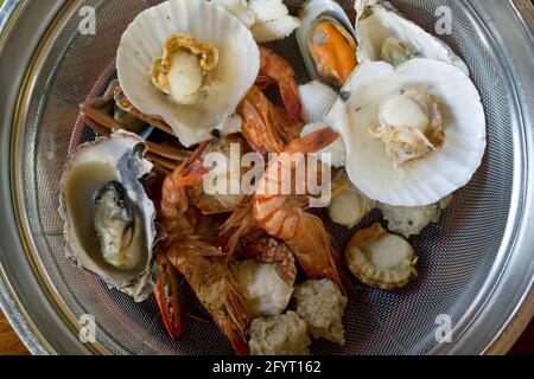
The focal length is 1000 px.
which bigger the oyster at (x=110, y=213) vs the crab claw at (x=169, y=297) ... the oyster
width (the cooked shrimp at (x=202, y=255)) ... 0.031 metres
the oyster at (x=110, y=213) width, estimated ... 0.057 metres
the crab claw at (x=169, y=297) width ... 0.014 metres
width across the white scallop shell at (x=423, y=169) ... 0.101 metres
